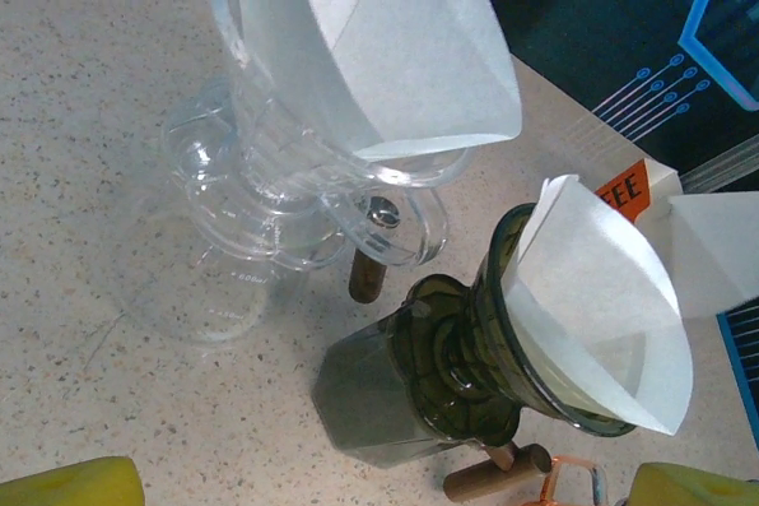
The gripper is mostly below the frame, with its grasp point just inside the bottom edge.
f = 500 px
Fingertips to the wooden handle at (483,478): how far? 23.5 centimetres
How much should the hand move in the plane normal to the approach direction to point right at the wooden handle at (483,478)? 6.2 centimetres to the right, 16.2 centimetres down
